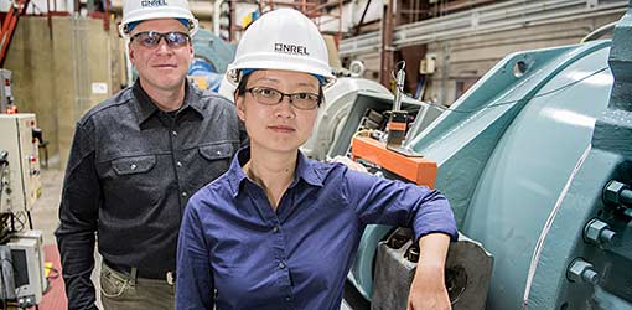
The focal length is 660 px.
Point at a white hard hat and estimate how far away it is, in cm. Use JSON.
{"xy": [281, 46], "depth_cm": 127.9}
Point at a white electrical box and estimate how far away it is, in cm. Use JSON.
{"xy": [27, 268], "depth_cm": 260.9}
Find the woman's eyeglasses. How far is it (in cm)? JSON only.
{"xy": [279, 96], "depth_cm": 127.9}
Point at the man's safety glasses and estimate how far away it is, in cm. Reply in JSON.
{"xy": [158, 36], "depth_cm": 164.2}
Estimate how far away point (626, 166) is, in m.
1.100
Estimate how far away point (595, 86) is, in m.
1.343
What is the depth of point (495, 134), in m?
1.495
